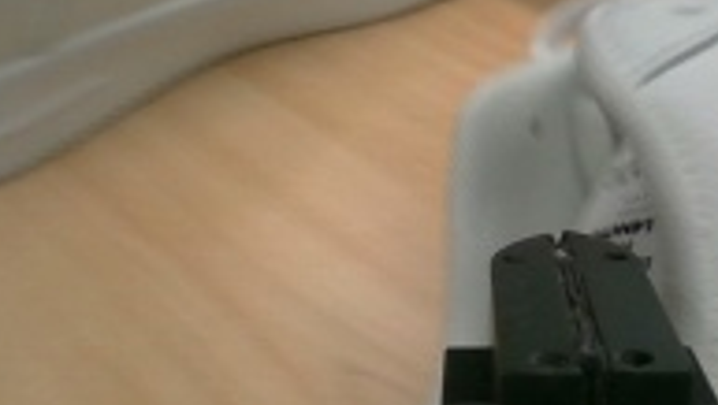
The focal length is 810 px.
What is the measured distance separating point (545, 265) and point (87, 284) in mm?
186

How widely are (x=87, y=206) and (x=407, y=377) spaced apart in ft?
0.396

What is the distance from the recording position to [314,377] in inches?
8.59

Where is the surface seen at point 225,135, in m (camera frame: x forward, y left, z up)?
(0.280, 0.043, 0.022)

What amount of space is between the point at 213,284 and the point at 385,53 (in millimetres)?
106

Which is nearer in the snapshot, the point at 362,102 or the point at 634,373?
the point at 634,373

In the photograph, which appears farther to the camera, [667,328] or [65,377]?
[65,377]

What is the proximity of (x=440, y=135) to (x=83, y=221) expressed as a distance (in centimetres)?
11.5

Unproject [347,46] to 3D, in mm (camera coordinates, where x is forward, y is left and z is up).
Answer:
(299, 3, 56)

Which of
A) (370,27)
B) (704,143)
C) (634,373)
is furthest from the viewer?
(370,27)

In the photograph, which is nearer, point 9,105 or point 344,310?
point 344,310

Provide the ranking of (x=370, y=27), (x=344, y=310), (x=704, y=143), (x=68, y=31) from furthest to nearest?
(x=370, y=27), (x=68, y=31), (x=344, y=310), (x=704, y=143)

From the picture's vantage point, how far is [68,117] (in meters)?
0.278

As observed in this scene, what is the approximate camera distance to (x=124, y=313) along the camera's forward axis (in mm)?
241

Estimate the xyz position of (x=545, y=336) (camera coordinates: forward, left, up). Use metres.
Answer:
(0.079, -0.019, -0.014)

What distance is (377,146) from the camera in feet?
0.874

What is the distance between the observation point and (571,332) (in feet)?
0.262

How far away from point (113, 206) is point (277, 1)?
87 millimetres

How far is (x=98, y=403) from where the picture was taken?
8.84 inches

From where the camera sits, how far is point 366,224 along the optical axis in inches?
9.72

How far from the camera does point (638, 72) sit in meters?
0.112

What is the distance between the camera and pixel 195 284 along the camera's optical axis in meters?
0.244

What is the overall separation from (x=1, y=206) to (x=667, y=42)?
0.225 metres
